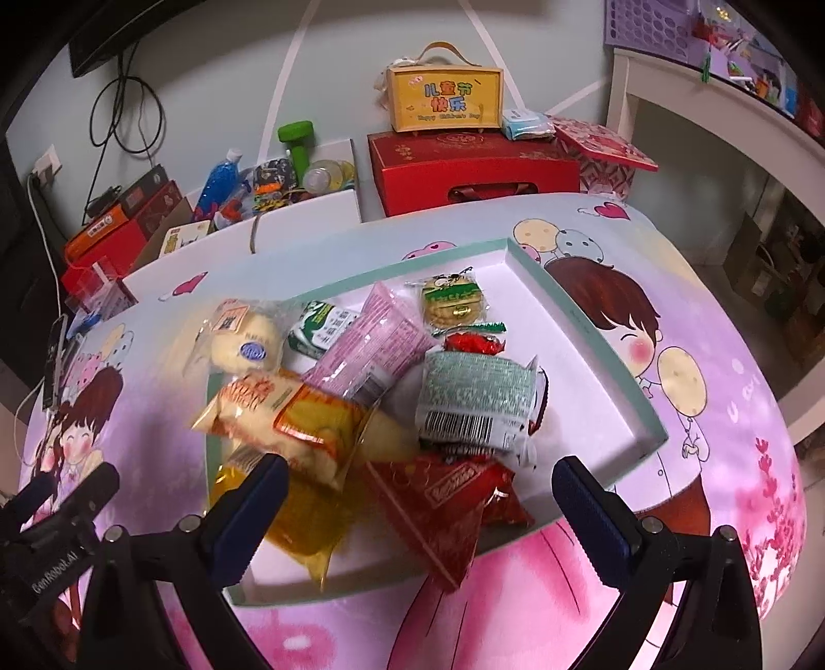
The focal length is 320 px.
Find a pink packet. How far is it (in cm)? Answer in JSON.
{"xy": [385, 340], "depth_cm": 19.4}
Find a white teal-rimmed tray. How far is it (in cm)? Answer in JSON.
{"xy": [599, 417], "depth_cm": 19.9}
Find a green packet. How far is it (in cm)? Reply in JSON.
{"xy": [322, 322], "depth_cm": 23.9}
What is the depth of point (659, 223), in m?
0.791
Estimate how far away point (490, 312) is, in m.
0.264
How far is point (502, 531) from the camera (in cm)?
15.6
